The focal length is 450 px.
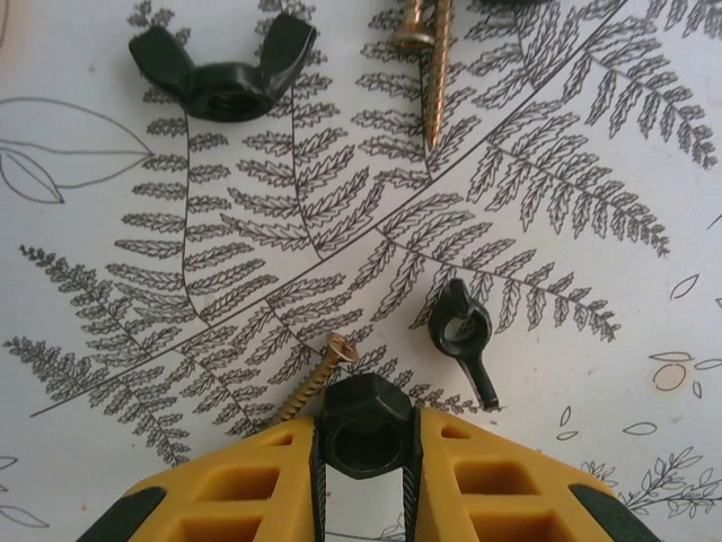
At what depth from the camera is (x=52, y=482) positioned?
93mm

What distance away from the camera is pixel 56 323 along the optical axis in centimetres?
8.2

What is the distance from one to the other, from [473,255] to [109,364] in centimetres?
7.3

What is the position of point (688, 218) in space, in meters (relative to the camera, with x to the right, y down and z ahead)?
(0.065, -0.010, 0.086)

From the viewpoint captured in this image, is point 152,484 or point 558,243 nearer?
point 152,484

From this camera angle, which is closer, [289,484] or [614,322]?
[289,484]

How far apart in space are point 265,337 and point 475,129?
0.054m

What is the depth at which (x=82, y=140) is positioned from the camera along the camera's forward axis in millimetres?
72

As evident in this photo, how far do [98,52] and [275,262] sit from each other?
4.3 centimetres

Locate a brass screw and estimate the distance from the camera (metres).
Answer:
(313, 378), 0.089 metres

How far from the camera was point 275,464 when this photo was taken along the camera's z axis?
70mm

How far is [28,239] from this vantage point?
0.077 meters

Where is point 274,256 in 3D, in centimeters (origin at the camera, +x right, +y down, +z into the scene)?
(-1.5, -0.3, 8.1)

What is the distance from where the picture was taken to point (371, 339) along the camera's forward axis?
89mm

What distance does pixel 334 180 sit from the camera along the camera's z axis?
7.8 cm

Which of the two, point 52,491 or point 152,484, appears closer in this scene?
point 152,484

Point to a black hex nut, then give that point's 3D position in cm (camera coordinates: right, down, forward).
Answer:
(367, 421), at (0.2, 3.0, 8.8)

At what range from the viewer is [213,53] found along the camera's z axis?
0.070m

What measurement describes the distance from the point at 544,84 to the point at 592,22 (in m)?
0.012
